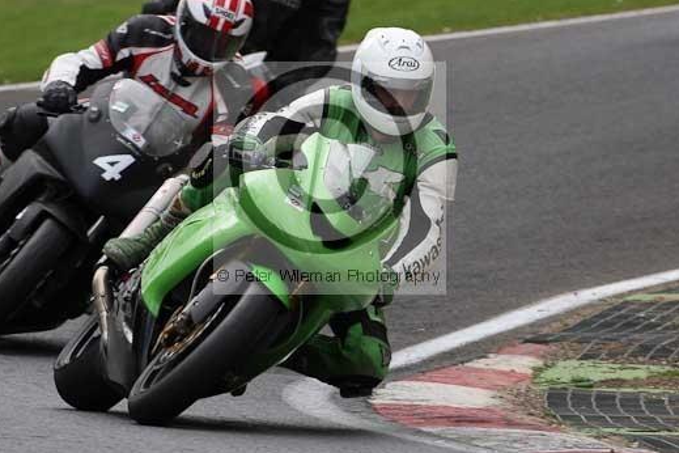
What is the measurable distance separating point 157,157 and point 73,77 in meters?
0.96

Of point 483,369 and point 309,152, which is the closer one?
point 309,152

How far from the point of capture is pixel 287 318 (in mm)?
13192

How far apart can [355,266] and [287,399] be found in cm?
259

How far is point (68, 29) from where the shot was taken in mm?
33695

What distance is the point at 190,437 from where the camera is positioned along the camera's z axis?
13251mm

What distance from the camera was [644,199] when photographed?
23.6 m

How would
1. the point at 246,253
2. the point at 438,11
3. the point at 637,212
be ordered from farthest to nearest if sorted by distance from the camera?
the point at 438,11
the point at 637,212
the point at 246,253

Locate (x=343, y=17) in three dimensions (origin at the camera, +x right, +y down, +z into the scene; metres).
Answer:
(0.02, -1.22, 23.02)

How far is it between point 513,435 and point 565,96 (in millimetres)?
13756

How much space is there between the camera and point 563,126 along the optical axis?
86.9 feet

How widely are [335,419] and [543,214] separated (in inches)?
317

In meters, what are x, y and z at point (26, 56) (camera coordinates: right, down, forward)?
(-2.49, -1.35, 31.35)

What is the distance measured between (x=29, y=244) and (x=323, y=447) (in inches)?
129

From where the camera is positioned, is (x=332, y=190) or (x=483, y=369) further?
(x=483, y=369)

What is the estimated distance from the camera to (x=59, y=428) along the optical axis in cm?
1334

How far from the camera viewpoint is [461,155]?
25.2 metres

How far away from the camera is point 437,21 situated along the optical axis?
33.8 m

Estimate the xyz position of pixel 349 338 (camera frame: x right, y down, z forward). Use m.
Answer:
(0.04, 0.40, 14.14)

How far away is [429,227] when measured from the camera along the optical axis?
1367 cm

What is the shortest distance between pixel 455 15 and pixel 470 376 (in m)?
17.6

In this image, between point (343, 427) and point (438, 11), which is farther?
point (438, 11)

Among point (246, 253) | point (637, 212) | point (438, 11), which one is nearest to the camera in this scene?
point (246, 253)
